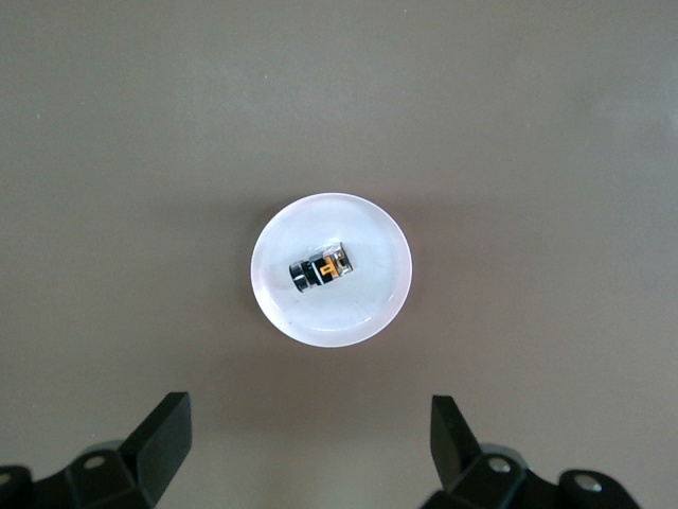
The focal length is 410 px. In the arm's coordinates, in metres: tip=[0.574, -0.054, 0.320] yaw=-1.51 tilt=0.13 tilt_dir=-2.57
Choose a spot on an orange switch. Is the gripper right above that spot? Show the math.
Orange switch: pixel (323, 269)
Going straight down, the gripper lands at: (311, 245)
Error right in the picture: about 0.013 m
Error up in the picture: about -0.022 m
Picture right, in the arm's axes = (cos(yaw), sin(yaw)) = (cos(-1.51), sin(-1.51)) = (0.061, -0.998)
Picture up, in the arm's axes = (-sin(yaw), cos(yaw)) = (0.998, 0.061)
Move = error right * picture right + error up * picture up = 0.013 * (0.061, -0.998) + (-0.022) * (0.998, 0.061) = (-0.021, -0.014) m
New position = tip + move = (0.574, -0.054) + (-0.021, -0.014) = (0.553, -0.068) m
Length of the move = sqrt((-0.021)^2 + (-0.014)^2) = 0.025 m
Lined up (within 0.02 m)? 0.025 >= 0.02, so no
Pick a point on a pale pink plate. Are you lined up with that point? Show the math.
Pale pink plate: pixel (360, 318)
Going straight down, the gripper lands at: (311, 245)
Error right in the picture: about 0.057 m
Error up in the picture: about -0.093 m
Picture right, in the arm's axes = (cos(yaw), sin(yaw)) = (cos(-1.51), sin(-1.51)) = (0.061, -0.998)
Picture up, in the arm's axes = (-sin(yaw), cos(yaw)) = (0.998, 0.061)
Move = error right * picture right + error up * picture up = 0.057 * (0.061, -0.998) + (-0.093) * (0.998, 0.061) = (-0.089, -0.063) m
New position = tip + move = (0.574, -0.054) + (-0.089, -0.063) = (0.485, -0.117) m
Length of the move = sqrt((-0.089)^2 + (-0.063)^2) = 0.109 m
Lined up (within 0.02 m)? 0.109 >= 0.02, so no
